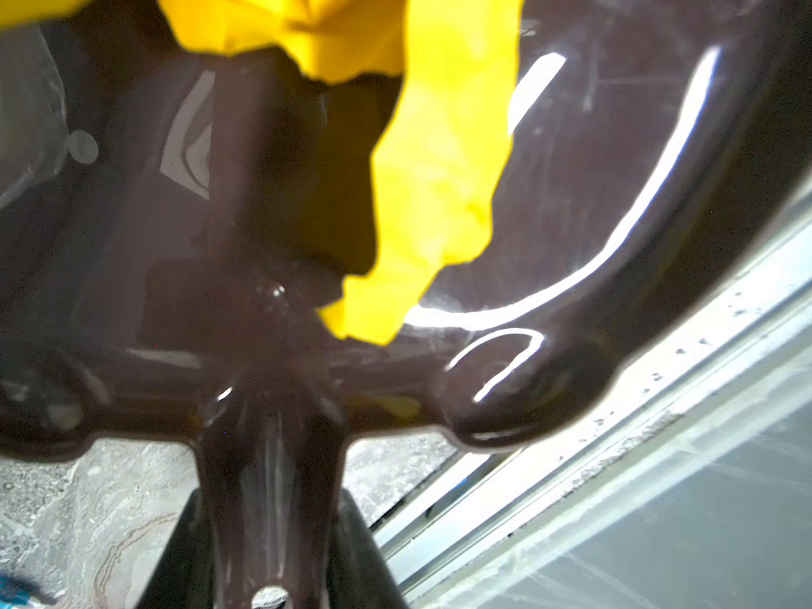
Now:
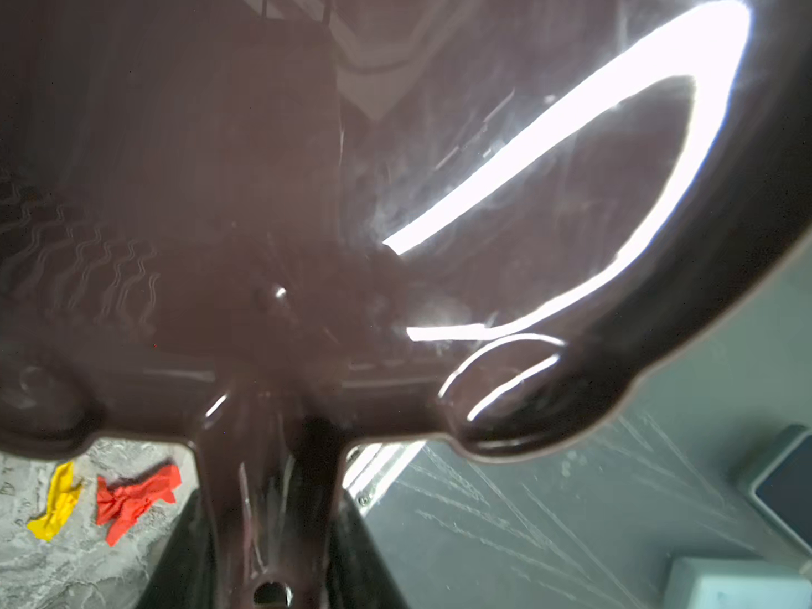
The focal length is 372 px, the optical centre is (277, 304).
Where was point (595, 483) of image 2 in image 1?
out of view
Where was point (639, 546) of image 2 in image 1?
out of view
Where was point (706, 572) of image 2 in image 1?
out of view
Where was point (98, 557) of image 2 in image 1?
out of view
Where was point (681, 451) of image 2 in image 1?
out of view
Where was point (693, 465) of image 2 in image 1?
out of view
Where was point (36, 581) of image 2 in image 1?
out of view
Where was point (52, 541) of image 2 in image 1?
out of view
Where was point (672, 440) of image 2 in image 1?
out of view
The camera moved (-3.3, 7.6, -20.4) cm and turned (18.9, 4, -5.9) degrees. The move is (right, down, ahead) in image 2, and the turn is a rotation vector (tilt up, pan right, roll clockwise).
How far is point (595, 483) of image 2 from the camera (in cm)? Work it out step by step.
Same point in image 1: out of view, so can't triangulate
Estimated depth ≈ 36.4 cm
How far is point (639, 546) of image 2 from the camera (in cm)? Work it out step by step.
Same point in image 1: out of view, so can't triangulate
Estimated depth ≈ 37.9 cm
